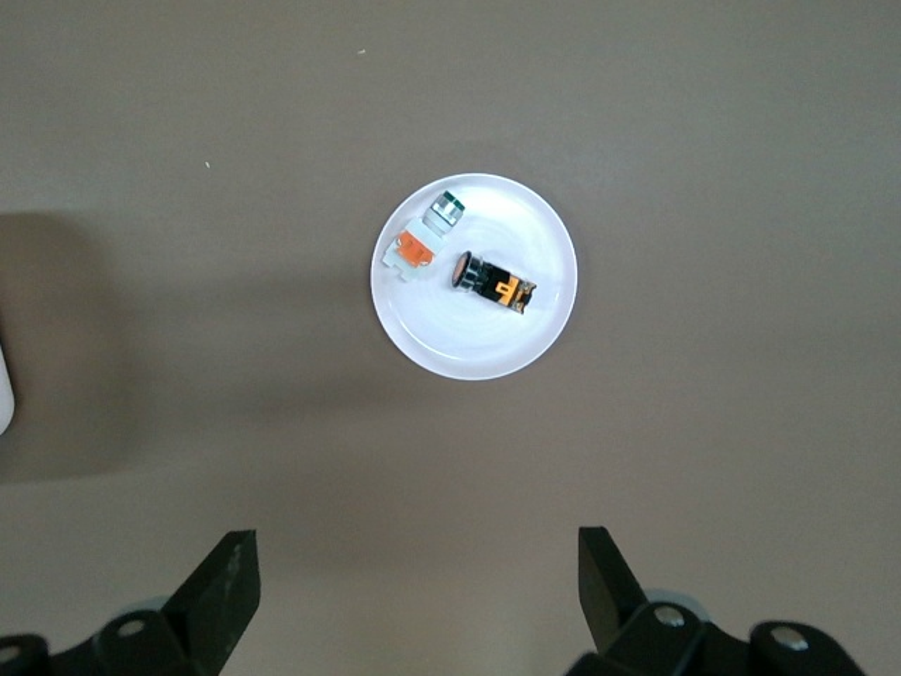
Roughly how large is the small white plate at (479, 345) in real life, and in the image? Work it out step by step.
Actual size ≈ 18.6 cm
Opposite edges: (474, 173), (474, 380)
Apparent size = 380 − 173 = 207 px
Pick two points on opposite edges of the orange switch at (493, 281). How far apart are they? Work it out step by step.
Actual size ≈ 7.0 cm
Opposite edges: (457, 267), (531, 297)
Apparent size = √((531 − 457)² + (297 − 267)²) = 80 px
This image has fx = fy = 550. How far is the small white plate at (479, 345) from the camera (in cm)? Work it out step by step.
Depth = focal length × actual size ÷ apparent size = 550 × 18.6 ÷ 207 = 49.4 cm
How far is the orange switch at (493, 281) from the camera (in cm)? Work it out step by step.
Depth = focal length × actual size ÷ apparent size = 550 × 7.0 ÷ 80 = 48.1 cm
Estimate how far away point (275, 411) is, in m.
0.527
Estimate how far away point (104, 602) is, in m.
0.569
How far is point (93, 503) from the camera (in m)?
0.545
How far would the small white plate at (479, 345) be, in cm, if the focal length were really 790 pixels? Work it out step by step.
Depth = focal length × actual size ÷ apparent size = 790 × 18.6 ÷ 207 = 71.0 cm
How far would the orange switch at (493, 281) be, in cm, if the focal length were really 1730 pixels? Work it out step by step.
Depth = focal length × actual size ÷ apparent size = 1730 × 7.0 ÷ 80 = 151.4 cm
